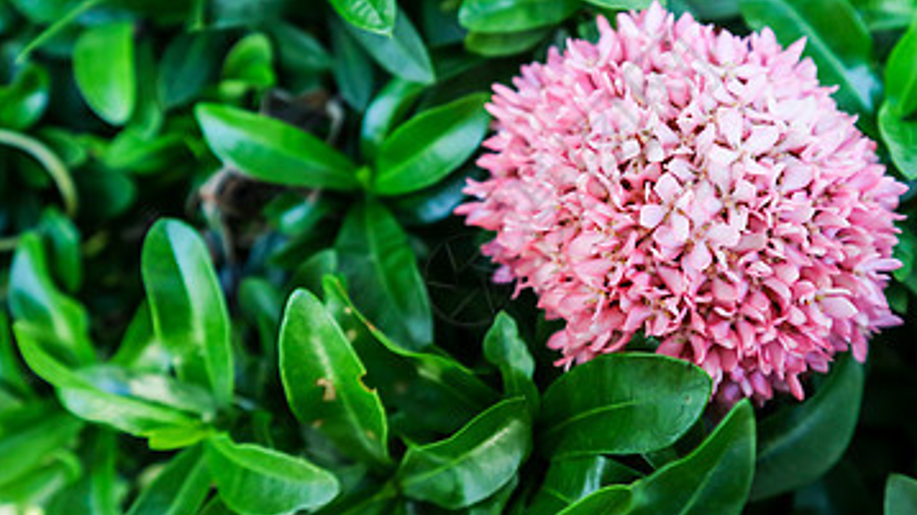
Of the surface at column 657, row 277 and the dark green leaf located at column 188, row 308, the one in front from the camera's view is the surface at column 657, row 277.
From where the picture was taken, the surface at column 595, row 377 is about 292 mm away.
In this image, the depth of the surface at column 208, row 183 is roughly 350 mm.
